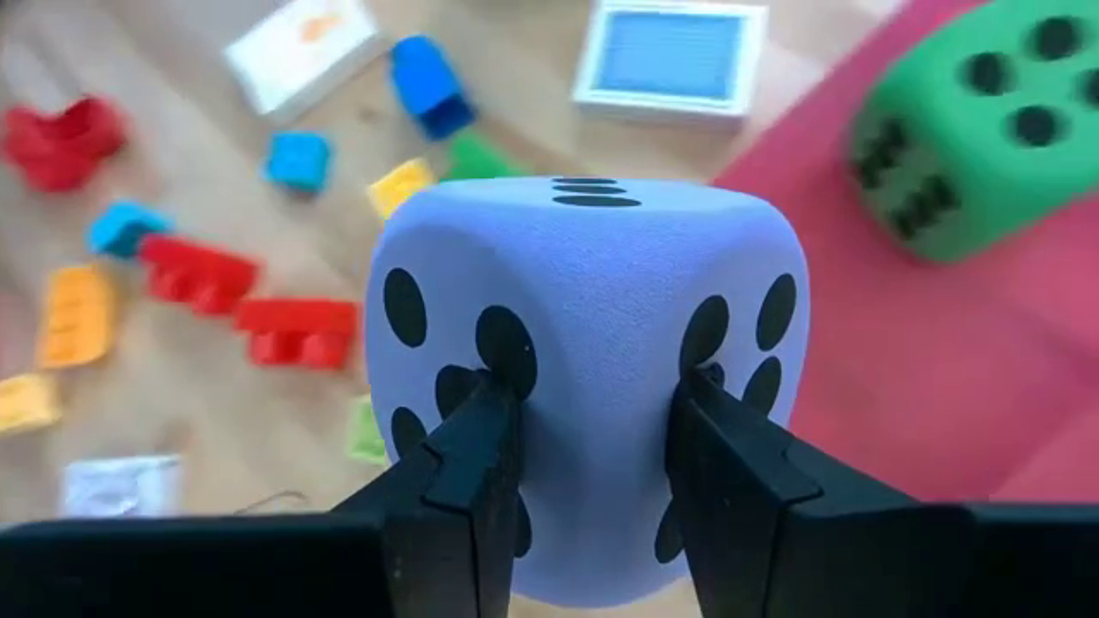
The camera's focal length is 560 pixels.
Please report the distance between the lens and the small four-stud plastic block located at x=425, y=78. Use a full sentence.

The camera is separated from the small four-stud plastic block located at x=425, y=78 by 0.321 m.

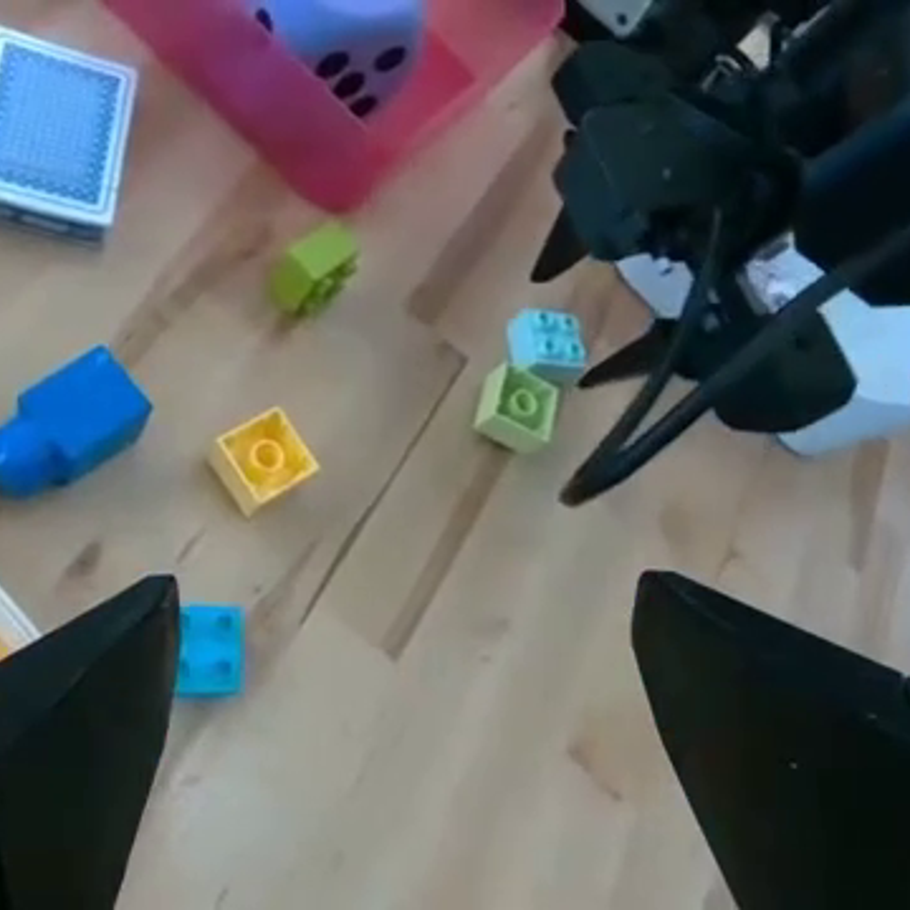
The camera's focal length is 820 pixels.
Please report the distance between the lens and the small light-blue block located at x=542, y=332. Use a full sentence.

The camera is separated from the small light-blue block located at x=542, y=332 by 0.420 m.

